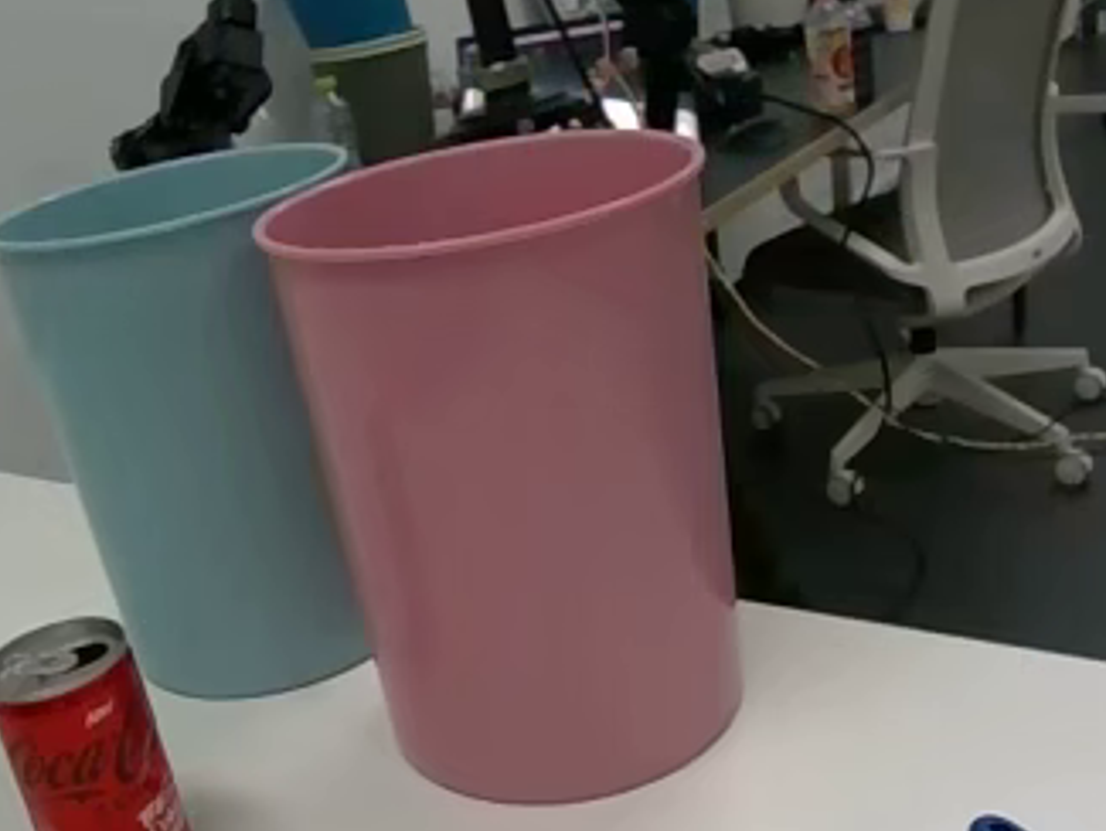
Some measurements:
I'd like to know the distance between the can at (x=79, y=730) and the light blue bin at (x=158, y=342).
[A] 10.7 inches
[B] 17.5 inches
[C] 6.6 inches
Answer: [C]
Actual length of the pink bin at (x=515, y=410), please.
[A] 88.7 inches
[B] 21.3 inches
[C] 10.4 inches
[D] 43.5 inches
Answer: [C]
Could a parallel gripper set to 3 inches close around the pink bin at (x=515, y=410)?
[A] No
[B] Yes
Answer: [A]
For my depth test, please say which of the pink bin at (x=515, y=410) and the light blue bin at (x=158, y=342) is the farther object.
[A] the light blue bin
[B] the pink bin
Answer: [A]
